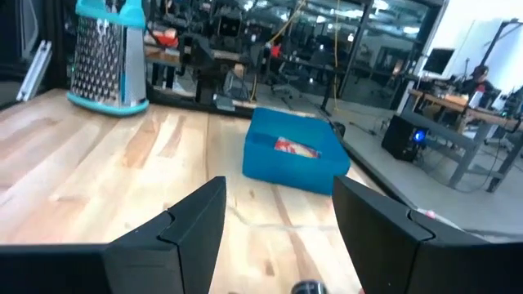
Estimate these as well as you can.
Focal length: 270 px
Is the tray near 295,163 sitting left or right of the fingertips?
Looks like right.
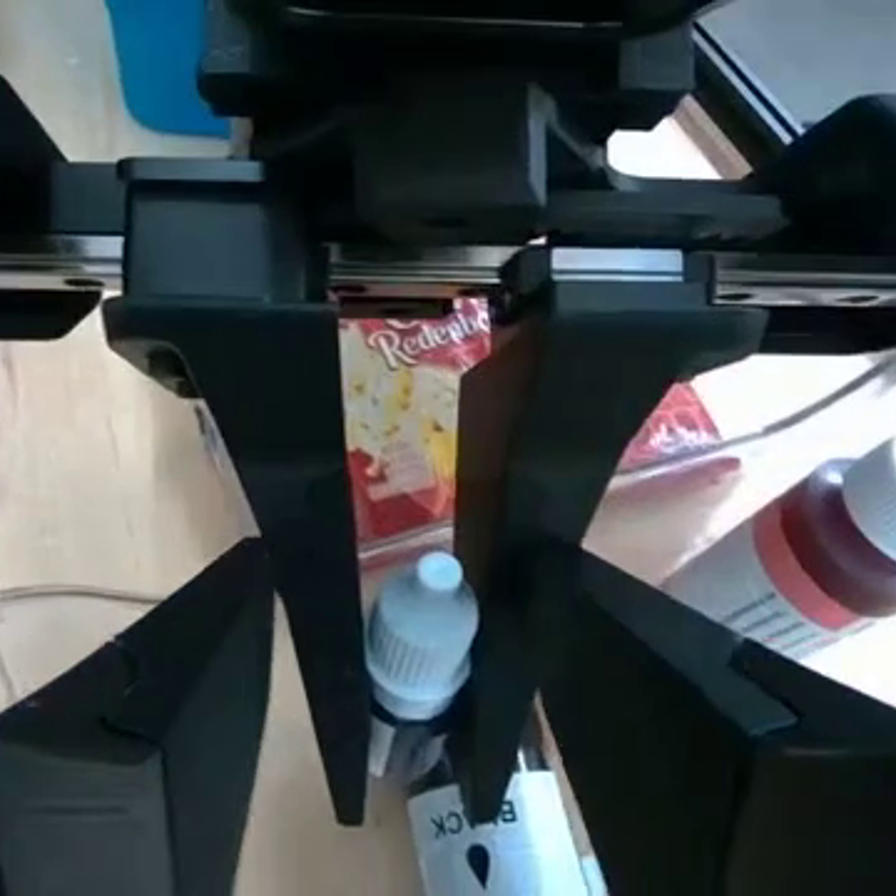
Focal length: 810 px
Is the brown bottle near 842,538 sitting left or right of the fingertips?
Looks like right.
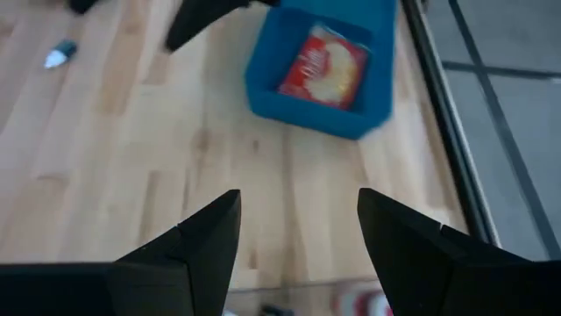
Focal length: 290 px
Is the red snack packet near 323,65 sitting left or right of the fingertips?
Looks like right.
